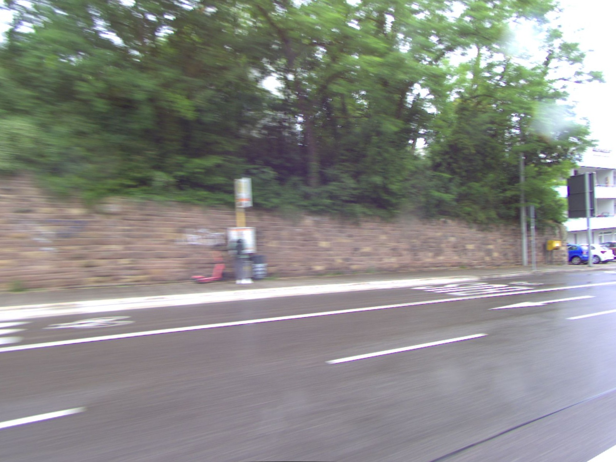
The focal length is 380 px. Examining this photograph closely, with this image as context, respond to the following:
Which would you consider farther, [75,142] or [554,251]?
[554,251]

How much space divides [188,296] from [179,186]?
473 centimetres

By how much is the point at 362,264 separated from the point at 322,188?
12.2 feet

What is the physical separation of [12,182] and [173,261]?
15.9ft

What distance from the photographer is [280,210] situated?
14363 millimetres

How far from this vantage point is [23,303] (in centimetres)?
848

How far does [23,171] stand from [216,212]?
18.4 ft

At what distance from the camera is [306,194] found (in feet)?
53.3

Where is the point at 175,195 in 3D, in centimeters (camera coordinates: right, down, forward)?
(-441, -115, 1242)

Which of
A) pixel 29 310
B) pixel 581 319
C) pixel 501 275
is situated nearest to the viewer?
pixel 581 319

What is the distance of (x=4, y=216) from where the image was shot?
991cm

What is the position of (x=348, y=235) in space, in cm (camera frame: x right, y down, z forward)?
(172, 17, 1621)

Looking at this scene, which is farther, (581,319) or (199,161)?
(199,161)

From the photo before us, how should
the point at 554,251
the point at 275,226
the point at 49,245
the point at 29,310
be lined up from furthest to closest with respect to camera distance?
1. the point at 554,251
2. the point at 275,226
3. the point at 49,245
4. the point at 29,310

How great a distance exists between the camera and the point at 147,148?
1193 centimetres

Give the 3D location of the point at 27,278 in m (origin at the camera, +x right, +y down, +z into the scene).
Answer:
(-7.70, 1.24, 10.08)

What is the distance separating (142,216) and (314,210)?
6.52 m

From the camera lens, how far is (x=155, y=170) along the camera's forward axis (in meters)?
12.4

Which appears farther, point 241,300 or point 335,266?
point 335,266

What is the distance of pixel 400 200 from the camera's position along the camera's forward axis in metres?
17.5

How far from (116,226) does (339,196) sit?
821 cm

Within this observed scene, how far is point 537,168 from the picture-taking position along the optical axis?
23677mm

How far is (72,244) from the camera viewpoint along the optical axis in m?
10.7
